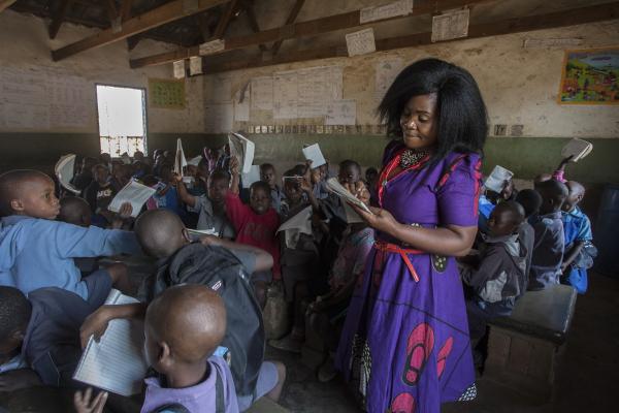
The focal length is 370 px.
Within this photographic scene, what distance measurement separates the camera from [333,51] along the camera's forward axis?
6.61m

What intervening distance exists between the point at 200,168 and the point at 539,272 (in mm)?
3457

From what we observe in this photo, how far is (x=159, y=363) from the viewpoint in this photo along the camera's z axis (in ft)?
2.87

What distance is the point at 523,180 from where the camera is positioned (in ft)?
16.6

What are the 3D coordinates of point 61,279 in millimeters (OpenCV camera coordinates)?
(-1105, 324, 1634)

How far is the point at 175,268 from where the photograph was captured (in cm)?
117

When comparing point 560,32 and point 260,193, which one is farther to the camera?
point 560,32

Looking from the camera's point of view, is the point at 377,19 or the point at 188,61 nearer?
the point at 377,19

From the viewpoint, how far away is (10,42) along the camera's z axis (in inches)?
249

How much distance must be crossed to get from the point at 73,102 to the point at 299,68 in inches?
176

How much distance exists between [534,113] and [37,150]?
8.16m

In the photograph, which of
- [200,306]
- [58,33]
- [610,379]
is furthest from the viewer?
[58,33]

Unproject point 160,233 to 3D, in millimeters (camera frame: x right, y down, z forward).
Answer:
(-508, 93, 1249)

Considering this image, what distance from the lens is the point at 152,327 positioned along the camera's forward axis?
88cm

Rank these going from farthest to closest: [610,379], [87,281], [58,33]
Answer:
[58,33] > [610,379] > [87,281]

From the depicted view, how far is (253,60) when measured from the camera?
8023mm

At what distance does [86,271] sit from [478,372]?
260 centimetres

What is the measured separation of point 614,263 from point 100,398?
16.7 feet

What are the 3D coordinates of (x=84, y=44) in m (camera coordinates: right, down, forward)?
(-3.72, -2.66, 6.05)

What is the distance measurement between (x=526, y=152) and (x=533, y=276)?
3.19 meters

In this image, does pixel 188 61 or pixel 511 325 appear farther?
pixel 188 61

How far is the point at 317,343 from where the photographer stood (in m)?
2.25

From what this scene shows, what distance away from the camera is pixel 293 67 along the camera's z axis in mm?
7535
